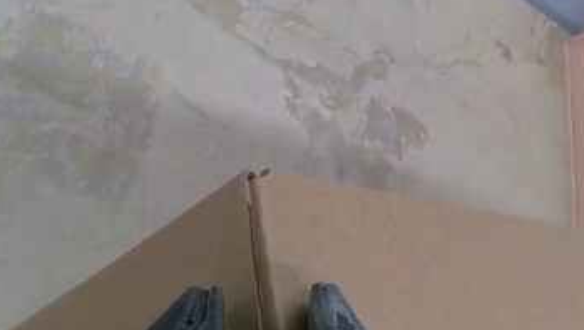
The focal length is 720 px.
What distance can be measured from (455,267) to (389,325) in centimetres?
3.2

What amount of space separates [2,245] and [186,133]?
0.361ft

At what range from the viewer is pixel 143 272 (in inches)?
7.10

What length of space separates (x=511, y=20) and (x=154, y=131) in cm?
37.6

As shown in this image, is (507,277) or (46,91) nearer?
(507,277)

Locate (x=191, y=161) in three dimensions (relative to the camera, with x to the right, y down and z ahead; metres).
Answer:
(-0.051, -0.002, 0.366)

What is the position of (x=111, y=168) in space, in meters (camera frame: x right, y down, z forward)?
(-0.084, 0.002, 0.336)

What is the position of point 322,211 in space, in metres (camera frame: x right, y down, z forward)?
(0.007, 0.011, 0.161)

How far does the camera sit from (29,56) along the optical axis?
32.5 centimetres

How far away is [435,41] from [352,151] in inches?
5.56

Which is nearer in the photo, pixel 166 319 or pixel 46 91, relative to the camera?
pixel 166 319

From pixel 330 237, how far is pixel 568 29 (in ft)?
1.989

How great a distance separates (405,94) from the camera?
492mm

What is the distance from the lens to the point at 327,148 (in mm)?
430

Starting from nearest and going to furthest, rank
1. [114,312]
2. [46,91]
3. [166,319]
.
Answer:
[166,319]
[114,312]
[46,91]

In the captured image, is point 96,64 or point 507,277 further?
point 96,64

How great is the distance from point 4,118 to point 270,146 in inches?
5.70

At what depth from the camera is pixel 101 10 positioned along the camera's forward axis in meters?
0.355

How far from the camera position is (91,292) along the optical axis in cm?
20.0

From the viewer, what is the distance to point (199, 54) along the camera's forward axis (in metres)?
0.387

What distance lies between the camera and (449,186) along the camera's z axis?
496 millimetres

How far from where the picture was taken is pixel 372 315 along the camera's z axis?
0.156m

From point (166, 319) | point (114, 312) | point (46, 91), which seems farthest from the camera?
point (46, 91)
